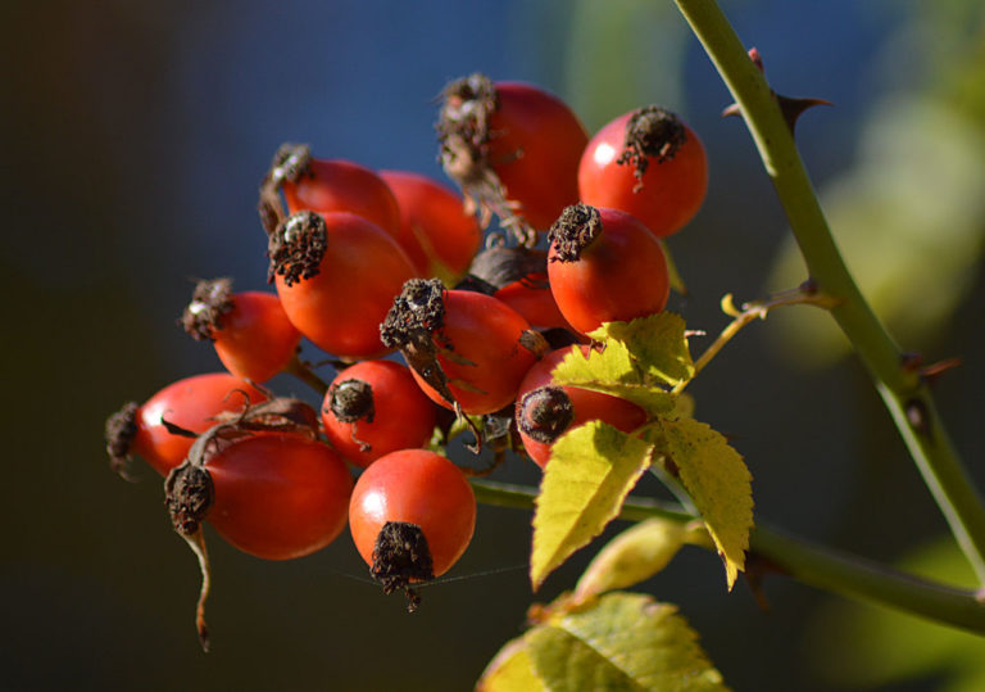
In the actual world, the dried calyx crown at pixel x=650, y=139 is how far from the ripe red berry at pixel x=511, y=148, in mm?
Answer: The distance is about 20 mm.
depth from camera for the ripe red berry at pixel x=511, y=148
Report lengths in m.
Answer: Approximately 0.145 m.
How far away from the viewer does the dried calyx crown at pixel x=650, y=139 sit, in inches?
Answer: Roughly 5.2 in from the viewpoint.
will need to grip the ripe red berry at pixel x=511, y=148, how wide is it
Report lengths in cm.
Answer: Somewhere near 1.6 cm.
